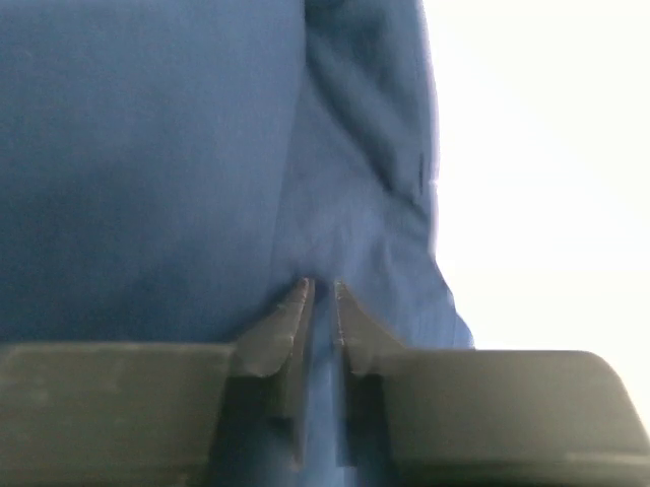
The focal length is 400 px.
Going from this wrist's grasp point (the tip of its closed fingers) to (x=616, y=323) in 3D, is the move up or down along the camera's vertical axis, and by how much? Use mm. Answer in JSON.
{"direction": "down", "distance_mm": 22}

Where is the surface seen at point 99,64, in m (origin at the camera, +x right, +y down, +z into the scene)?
(-0.047, -0.037, 0.081)

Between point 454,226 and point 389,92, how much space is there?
0.268 ft

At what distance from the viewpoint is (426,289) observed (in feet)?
0.602

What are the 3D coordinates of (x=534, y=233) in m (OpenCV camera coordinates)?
(0.098, -0.004, 0.186)

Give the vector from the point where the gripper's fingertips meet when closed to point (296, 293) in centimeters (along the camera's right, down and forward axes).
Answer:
(-0.7, -0.2, -2.1)

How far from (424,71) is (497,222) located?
0.081 m

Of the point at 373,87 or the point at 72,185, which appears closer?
the point at 72,185

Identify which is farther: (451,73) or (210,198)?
(451,73)

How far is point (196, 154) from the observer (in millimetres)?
103

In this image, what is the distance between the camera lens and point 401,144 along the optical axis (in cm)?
16.0

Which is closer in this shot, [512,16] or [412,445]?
[412,445]

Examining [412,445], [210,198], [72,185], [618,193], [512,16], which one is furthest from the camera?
[618,193]

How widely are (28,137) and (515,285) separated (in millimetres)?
210

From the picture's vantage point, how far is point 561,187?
0.549 feet

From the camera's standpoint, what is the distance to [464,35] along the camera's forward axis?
147 millimetres

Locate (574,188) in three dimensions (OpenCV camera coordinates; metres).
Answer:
(0.104, -0.023, 0.165)

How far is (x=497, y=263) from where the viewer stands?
20.5cm

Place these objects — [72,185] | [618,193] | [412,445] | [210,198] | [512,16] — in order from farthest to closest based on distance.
1. [618,193]
2. [512,16]
3. [210,198]
4. [72,185]
5. [412,445]

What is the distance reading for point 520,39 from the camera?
0.141m

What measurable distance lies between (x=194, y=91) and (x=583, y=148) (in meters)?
0.145

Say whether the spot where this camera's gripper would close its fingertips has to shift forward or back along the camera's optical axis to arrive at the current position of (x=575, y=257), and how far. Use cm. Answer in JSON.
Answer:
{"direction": "forward", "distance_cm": 3.5}

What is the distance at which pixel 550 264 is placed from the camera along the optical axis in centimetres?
19.2

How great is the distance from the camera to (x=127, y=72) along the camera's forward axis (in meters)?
0.087

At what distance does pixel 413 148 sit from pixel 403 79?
0.089 ft

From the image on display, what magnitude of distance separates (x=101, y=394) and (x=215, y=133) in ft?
0.287

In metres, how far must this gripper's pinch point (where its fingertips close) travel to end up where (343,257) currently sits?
0.017
